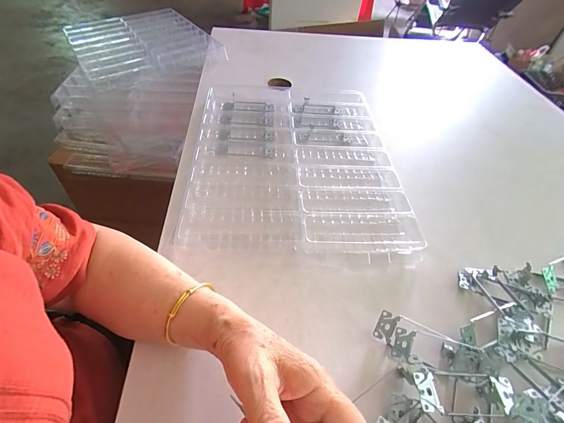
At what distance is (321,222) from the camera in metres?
0.462

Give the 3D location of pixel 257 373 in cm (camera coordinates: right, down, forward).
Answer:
(-1.7, 11.2, 21.0)

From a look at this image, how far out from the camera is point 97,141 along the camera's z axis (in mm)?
810

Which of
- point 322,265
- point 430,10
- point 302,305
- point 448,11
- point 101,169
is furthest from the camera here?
point 430,10

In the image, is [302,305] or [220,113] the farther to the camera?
[220,113]

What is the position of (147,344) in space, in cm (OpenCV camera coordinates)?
(-14.3, 14.2, 32.5)

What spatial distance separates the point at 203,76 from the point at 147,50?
179 millimetres

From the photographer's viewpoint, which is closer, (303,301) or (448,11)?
(303,301)

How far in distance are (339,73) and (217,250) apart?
76.9 cm

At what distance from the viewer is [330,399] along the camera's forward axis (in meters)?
0.218

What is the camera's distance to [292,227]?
450 mm

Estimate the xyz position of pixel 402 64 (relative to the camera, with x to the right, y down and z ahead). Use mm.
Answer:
(414, -507, 1047)

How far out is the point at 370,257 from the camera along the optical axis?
41.4cm

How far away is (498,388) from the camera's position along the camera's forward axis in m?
0.305

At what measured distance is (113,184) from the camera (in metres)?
0.880

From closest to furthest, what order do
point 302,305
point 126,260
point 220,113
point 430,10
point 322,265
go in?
1. point 126,260
2. point 302,305
3. point 322,265
4. point 220,113
5. point 430,10

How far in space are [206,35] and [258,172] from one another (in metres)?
0.558

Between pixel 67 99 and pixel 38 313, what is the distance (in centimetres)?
69.3

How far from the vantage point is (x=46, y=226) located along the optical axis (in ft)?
0.915

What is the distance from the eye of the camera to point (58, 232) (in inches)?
11.53

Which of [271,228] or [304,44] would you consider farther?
[304,44]

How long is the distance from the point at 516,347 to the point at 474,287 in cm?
7.6

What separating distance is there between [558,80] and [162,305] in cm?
245.8
